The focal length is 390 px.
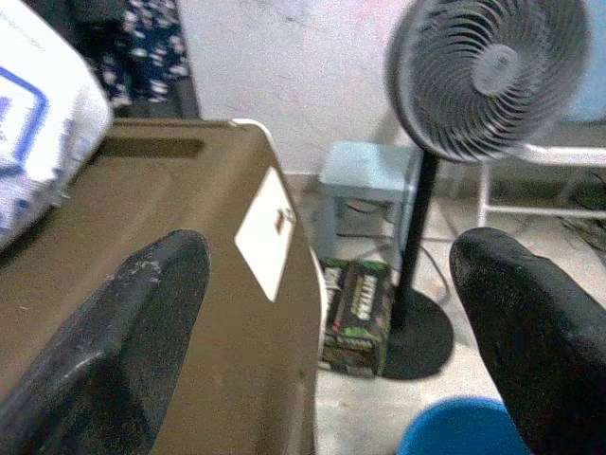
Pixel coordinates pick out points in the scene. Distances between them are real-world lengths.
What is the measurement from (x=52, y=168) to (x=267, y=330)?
157mm

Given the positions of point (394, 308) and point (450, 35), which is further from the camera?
point (394, 308)

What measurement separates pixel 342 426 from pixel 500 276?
84.0 centimetres

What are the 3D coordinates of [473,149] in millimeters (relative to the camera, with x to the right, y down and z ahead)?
(243, -112, 553)

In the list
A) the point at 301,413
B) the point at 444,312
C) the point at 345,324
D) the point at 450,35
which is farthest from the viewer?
the point at 444,312

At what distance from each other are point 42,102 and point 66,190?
0.063 metres

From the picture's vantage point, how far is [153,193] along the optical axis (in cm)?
25.2

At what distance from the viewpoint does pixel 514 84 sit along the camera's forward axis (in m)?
0.513

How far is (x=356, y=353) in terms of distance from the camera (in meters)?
0.833

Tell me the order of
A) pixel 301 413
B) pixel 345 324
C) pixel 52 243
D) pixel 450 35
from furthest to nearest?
pixel 345 324
pixel 450 35
pixel 301 413
pixel 52 243

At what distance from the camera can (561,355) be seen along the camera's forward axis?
0.061m

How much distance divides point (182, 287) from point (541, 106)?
59.9 cm

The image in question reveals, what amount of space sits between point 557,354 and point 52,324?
0.188 metres

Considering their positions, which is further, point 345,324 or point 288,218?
point 345,324

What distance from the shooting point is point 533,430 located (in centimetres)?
6.9

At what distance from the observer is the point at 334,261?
3.213 ft

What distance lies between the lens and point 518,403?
0.241ft

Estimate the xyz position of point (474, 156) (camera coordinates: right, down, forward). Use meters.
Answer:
(0.246, -0.102, 0.557)

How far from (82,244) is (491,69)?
20.00 inches

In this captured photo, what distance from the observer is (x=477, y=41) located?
1.615 ft

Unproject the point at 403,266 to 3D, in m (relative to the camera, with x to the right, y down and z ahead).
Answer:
(0.221, 0.088, 0.862)

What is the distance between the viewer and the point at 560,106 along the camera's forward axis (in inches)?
20.81

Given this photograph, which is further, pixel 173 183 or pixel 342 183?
pixel 342 183
